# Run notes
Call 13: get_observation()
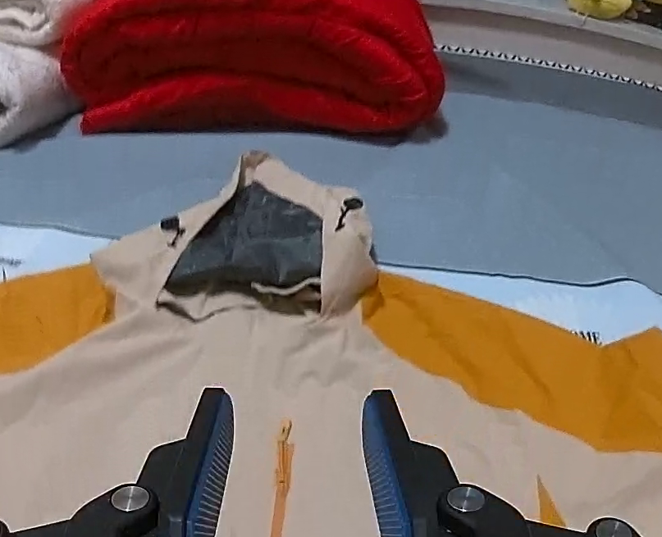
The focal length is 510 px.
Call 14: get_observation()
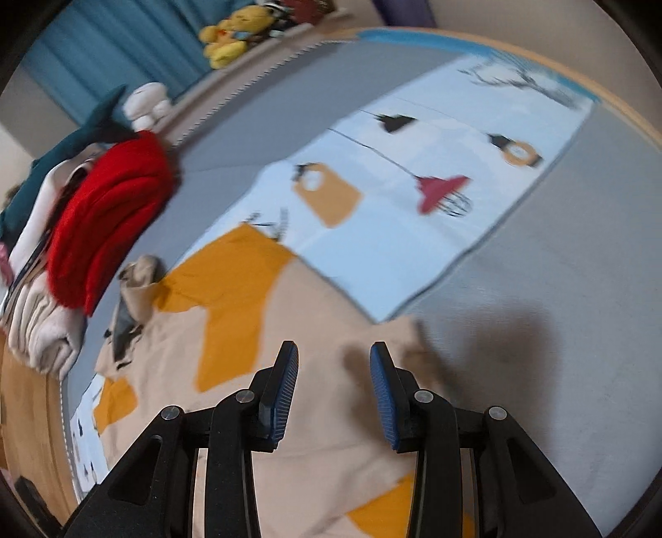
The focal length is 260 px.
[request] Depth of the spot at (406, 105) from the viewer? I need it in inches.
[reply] 12.4 inches
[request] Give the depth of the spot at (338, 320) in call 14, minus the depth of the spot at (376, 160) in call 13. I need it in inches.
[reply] -17.6 inches
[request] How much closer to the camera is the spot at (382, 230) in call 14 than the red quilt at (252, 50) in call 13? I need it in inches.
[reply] 14.8 inches
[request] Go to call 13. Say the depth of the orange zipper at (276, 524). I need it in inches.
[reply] 11.1 inches
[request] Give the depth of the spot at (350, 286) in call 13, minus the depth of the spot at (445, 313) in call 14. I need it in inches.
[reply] 8.2 inches
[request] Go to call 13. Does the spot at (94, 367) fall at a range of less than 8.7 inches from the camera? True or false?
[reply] False
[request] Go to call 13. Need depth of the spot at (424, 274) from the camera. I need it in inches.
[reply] 18.8 inches
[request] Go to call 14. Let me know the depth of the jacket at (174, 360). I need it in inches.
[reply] 11.2 inches
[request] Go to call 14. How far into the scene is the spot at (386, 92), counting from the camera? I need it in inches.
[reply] 13.8 inches
